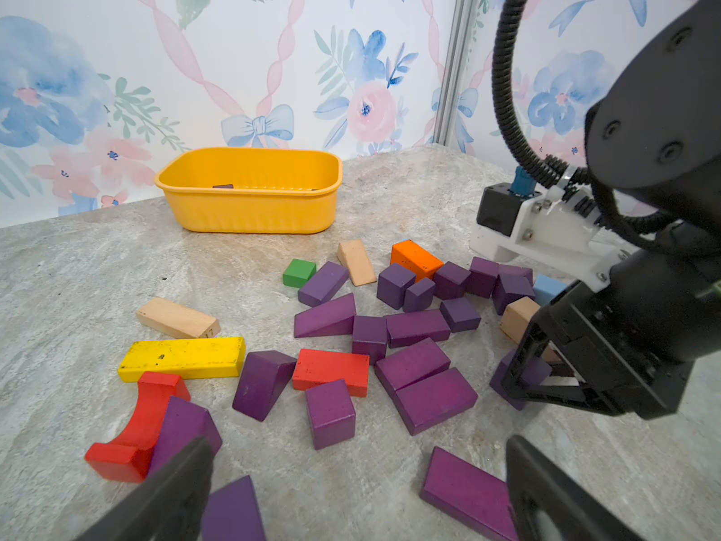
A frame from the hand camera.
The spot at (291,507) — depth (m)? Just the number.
0.185
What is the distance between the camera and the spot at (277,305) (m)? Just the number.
0.318
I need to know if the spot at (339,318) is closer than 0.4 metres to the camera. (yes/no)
Yes.
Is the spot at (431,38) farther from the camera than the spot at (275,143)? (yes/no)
Yes.
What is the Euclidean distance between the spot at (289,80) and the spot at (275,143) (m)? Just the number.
0.109
